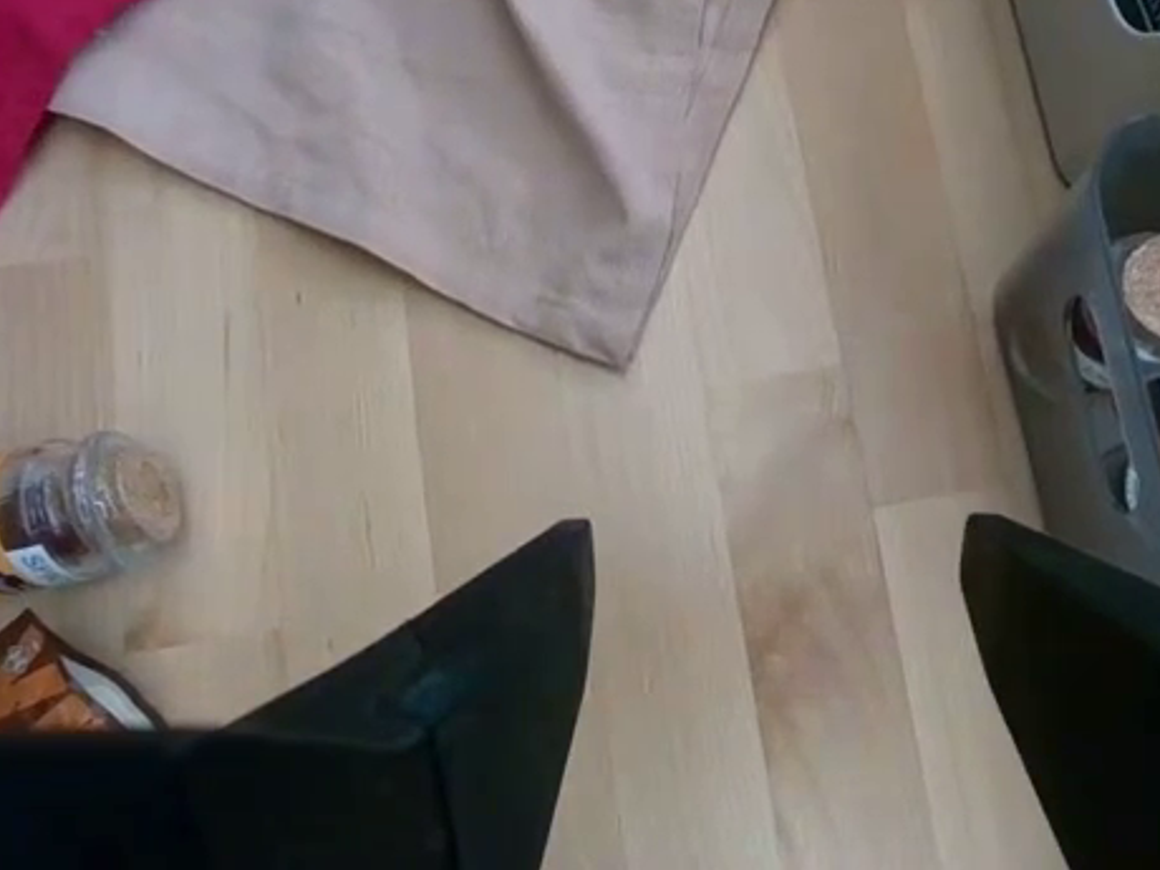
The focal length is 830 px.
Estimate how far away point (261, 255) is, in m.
0.271
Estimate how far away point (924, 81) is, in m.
0.295
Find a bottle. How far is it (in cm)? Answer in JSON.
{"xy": [51, 513], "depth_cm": 21.8}
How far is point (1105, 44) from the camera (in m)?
0.243
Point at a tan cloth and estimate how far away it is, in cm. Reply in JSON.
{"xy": [465, 114], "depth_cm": 28.1}
